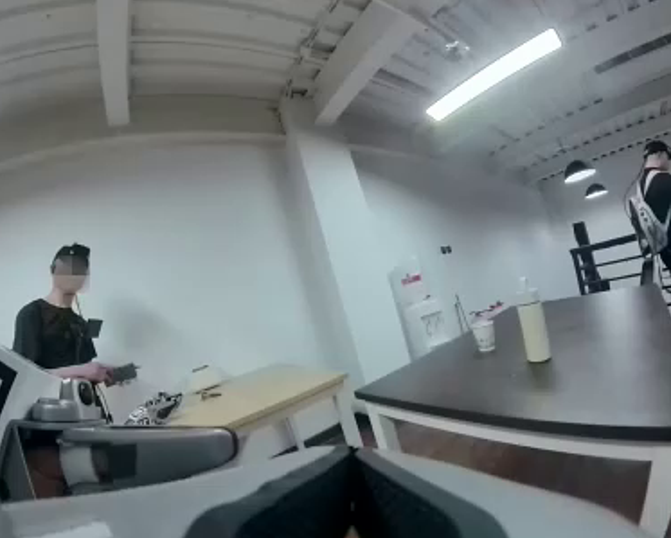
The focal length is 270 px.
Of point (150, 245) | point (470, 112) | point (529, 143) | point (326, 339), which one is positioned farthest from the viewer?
point (529, 143)

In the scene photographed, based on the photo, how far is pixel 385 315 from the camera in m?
2.102

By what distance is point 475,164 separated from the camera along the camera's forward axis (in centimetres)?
398.7

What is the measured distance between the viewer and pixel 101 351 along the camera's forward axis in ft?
4.370

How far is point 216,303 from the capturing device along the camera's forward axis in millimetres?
1764

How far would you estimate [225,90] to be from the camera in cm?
201.5

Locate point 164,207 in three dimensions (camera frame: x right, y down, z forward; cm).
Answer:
(-118.3, -45.5, 175.3)

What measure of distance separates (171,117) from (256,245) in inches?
46.43

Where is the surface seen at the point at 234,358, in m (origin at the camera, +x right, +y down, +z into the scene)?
(-0.693, 0.593, 1.717)

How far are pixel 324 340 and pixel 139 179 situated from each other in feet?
5.972

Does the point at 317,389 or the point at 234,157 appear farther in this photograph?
the point at 234,157

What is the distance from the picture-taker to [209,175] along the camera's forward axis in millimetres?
1966

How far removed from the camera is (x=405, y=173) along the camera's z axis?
9.968ft

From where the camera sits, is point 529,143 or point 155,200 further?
point 529,143

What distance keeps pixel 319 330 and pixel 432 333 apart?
3.300 ft

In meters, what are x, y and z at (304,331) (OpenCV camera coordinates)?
(-0.236, 0.474, 2.011)

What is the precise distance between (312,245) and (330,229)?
0.713 feet

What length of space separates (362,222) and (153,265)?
1564 millimetres

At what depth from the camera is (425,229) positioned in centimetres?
297.7

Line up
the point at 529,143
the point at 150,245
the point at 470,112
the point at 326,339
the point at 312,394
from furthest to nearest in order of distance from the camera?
the point at 529,143 > the point at 470,112 > the point at 326,339 > the point at 150,245 > the point at 312,394

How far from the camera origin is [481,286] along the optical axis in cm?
326.7

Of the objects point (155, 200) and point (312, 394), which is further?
point (155, 200)

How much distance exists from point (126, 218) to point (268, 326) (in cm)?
123.5
